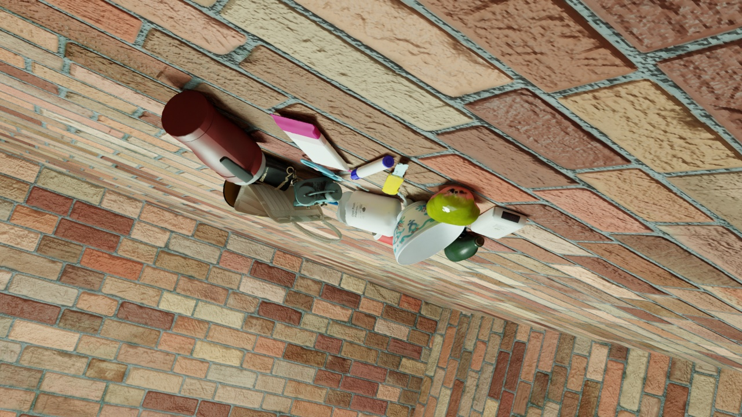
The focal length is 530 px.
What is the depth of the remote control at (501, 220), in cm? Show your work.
Edge pixels: (469, 227), (527, 217)
Actual size across the line of sight ≈ 10.3 cm
Size in the image = √((527 − 469)² + (227 − 217)²) = 59 px
Depth = focal length × actual size / size in the image = 530 × 10.3 / 59 = 92.5 cm
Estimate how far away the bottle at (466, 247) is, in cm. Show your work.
Edge pixels: (449, 259), (479, 234)
Actual size across the line of sight ≈ 8.6 cm
Size in the image = √((479 − 449)² + (259 − 234)²) = 39 px
Depth = focal length × actual size / size in the image = 530 × 8.6 / 39 = 116.9 cm
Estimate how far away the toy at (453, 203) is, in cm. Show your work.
Edge pixels: (426, 208), (479, 209)
Actual size across the line of sight ≈ 8.7 cm
Size in the image = √((479 − 426)² + (209 − 208)²) = 53 px
Depth = focal length × actual size / size in the image = 530 × 8.7 / 53 = 87.0 cm
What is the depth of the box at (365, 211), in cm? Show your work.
Edge pixels: (337, 205), (396, 221)
Actual size across the line of sight ≈ 12.3 cm
Size in the image = √((396 − 337)² + (221 − 205)²) = 61 px
Depth = focal length × actual size / size in the image = 530 × 12.3 / 61 = 106.9 cm
